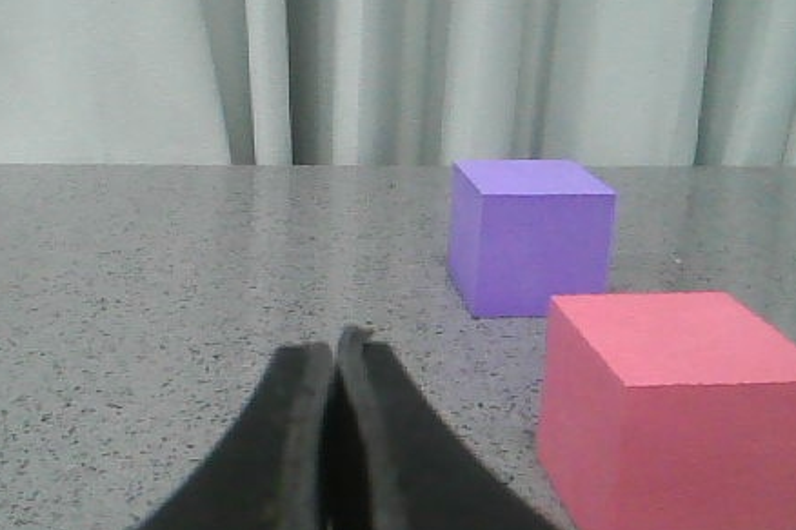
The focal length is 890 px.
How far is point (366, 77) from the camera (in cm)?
65.6
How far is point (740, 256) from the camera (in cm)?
49.6
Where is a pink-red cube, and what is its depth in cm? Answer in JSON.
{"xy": [686, 418], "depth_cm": 23.6}
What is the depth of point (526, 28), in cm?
67.4
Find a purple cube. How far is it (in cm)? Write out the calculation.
Position in the image: (533, 222)
Endpoints: (451, 238), (611, 238)
Size in pixels = 611 - 451 = 160 px
Actual size ~ 7.6 cm
Distance from the camera = focal length * actual size / size in pixels = 890 * 7.6 / 160 = 42.3 cm
